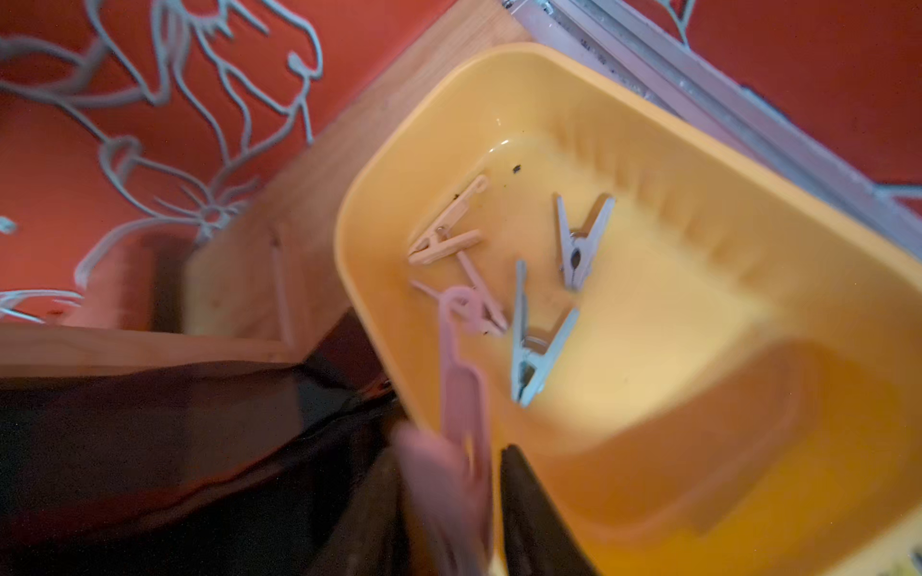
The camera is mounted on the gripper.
fingertips to the yellow bin @ (747, 210): 141 millimetres
